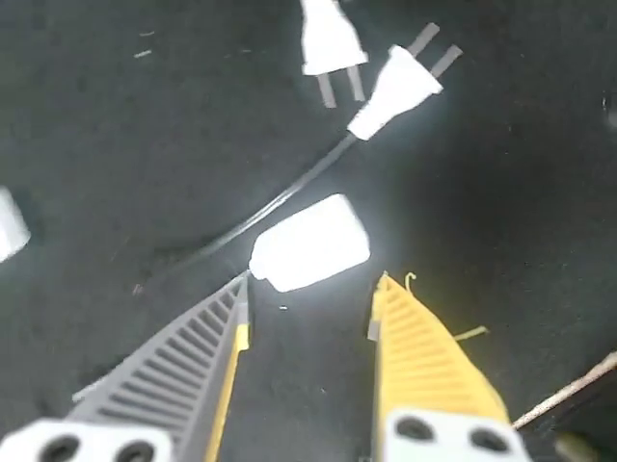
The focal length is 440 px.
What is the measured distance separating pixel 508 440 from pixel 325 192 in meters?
0.15

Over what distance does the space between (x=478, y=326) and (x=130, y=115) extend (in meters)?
0.20

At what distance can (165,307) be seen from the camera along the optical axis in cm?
23.3

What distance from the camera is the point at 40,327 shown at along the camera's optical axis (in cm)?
23.7

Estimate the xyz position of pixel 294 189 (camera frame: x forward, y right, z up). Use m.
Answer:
(0.211, -0.002, 0.017)

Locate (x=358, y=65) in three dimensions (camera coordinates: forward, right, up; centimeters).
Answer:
(19.0, 2.6, 6.9)

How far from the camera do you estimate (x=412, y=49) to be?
187 millimetres

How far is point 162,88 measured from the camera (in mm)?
195

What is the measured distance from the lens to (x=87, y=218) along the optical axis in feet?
0.71

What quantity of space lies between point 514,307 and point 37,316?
9.96 inches

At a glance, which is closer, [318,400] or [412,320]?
[412,320]

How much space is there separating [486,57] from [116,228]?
0.19 meters

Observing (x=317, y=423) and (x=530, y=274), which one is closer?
(x=530, y=274)

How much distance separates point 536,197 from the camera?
20.9cm

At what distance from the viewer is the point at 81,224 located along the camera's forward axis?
21.8 centimetres

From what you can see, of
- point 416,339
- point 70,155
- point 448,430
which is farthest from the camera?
point 70,155

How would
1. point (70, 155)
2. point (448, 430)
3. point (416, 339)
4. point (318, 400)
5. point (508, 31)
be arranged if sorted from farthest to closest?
point (318, 400)
point (70, 155)
point (508, 31)
point (416, 339)
point (448, 430)

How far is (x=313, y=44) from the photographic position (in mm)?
187

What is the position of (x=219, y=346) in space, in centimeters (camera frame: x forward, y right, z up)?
(9.8, -1.7, -2.7)

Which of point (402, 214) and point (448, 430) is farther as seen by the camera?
point (402, 214)

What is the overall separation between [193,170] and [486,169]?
0.451ft

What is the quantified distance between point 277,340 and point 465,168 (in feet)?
0.43

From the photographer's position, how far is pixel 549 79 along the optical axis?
189mm
